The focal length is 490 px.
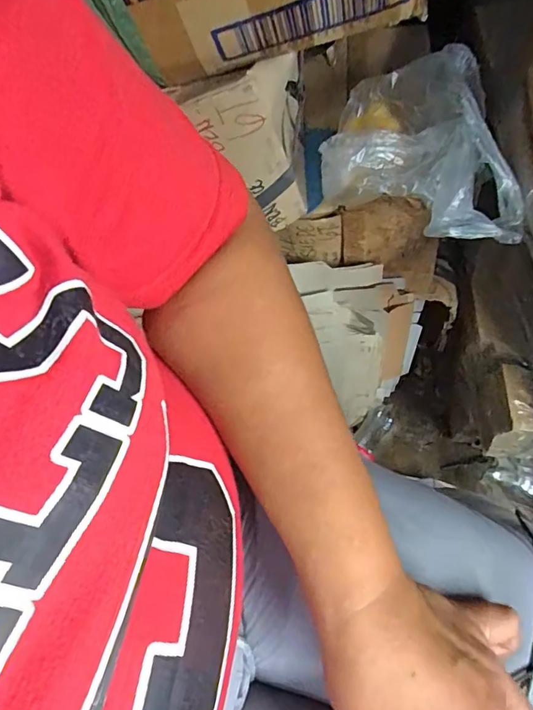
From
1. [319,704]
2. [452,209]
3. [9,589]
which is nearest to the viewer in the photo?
[9,589]

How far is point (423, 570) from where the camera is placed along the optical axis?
0.922 feet

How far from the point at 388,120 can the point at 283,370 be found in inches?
14.91

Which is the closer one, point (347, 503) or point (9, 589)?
point (9, 589)

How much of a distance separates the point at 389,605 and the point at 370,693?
0.034m

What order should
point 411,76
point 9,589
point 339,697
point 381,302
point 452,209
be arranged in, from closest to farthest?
point 9,589 → point 339,697 → point 452,209 → point 411,76 → point 381,302

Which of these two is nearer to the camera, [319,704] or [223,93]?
[319,704]

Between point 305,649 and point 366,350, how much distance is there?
41.6 centimetres

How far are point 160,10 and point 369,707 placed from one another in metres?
0.448

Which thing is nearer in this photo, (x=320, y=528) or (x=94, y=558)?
(x=94, y=558)

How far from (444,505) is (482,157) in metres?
0.262

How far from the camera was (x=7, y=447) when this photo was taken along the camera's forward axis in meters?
0.124

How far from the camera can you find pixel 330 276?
0.579 m

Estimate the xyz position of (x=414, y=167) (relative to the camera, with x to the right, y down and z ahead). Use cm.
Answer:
(13.5, -17.1, 44.4)

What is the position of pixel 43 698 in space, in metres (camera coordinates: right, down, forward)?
(-0.054, 0.083, 0.122)

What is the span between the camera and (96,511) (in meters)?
0.138

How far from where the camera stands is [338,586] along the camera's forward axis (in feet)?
0.710

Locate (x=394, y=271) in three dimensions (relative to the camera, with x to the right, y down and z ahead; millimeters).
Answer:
(159, -104, 608)

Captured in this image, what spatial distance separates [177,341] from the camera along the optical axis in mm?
248

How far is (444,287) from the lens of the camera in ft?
2.042

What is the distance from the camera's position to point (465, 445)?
748 mm

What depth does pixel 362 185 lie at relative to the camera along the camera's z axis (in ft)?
1.432

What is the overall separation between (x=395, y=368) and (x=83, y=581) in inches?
25.52
